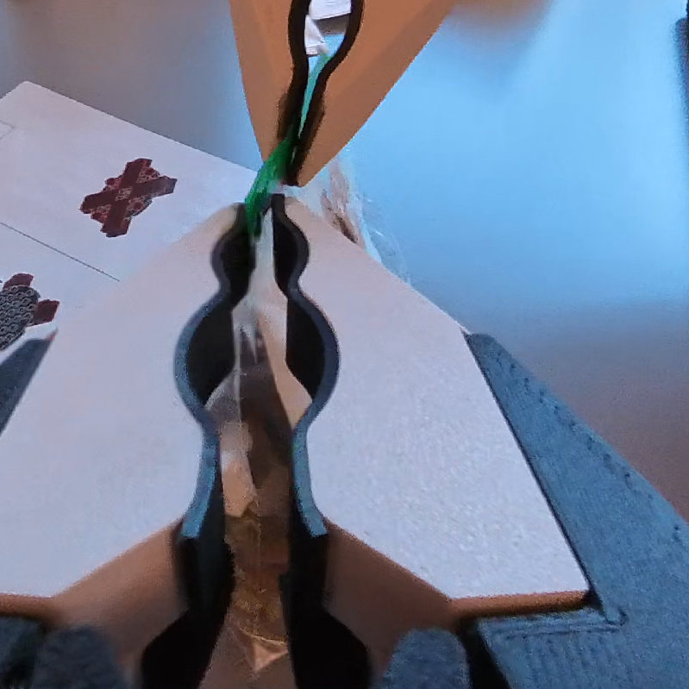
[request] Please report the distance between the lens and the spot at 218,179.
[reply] 359 millimetres
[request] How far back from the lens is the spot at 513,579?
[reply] 71 millimetres
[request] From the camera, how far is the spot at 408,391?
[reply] 89 millimetres
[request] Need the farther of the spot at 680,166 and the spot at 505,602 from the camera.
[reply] the spot at 680,166
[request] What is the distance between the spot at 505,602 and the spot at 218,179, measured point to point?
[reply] 322 millimetres
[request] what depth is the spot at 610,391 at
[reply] 310 millimetres
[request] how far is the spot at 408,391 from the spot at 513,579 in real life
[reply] 26 millimetres
